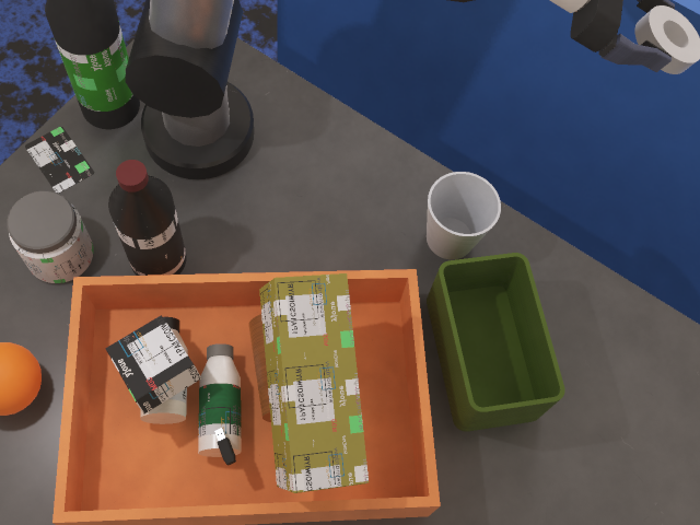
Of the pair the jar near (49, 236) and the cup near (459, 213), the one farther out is the cup.
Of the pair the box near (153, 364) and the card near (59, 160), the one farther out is the card.
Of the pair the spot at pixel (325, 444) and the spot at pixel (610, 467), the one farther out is the spot at pixel (610, 467).
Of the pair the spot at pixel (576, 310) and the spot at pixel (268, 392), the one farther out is the spot at pixel (576, 310).
